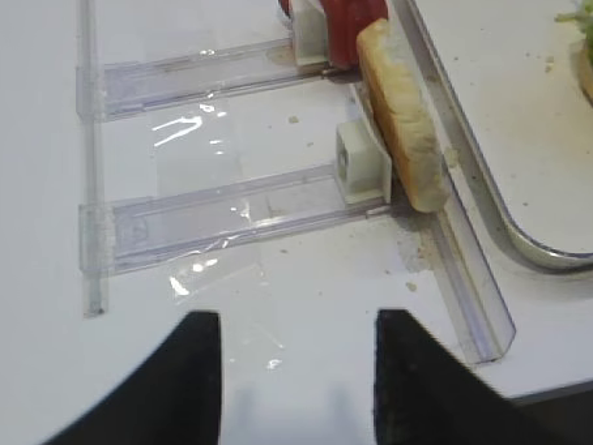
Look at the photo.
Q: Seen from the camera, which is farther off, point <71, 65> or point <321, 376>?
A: Point <71, 65>
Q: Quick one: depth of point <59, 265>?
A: Around 33.9 cm
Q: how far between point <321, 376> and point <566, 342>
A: Around 11.3 cm
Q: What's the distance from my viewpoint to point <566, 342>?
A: Around 29.8 cm
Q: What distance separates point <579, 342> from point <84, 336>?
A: Around 23.5 cm
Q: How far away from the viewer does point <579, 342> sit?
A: Around 29.8 cm
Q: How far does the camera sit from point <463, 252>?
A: Around 32.3 cm
